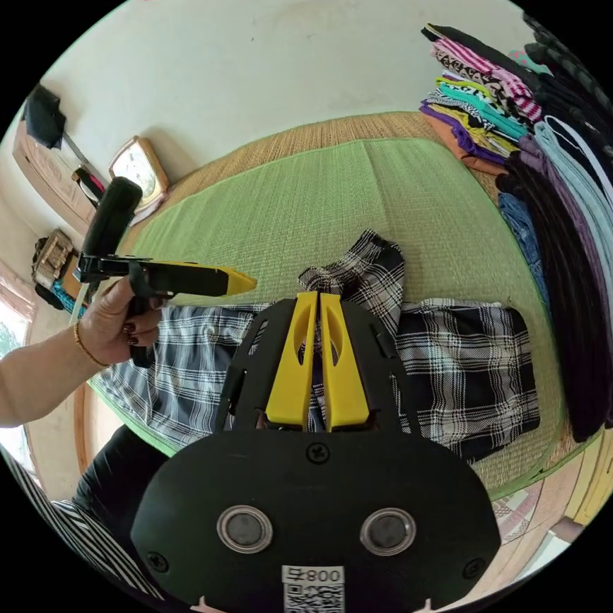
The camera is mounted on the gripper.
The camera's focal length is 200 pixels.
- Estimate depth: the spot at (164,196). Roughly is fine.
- I'd estimate 70 cm.
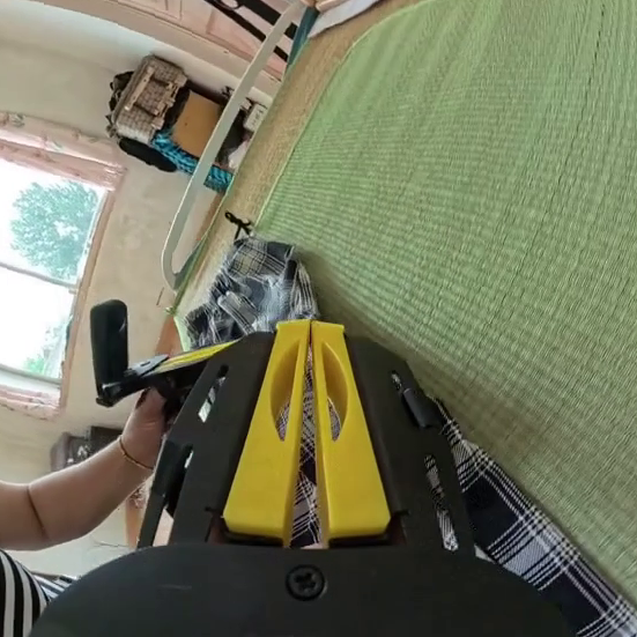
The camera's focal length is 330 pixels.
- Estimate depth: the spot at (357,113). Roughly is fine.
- I'd estimate 37 cm.
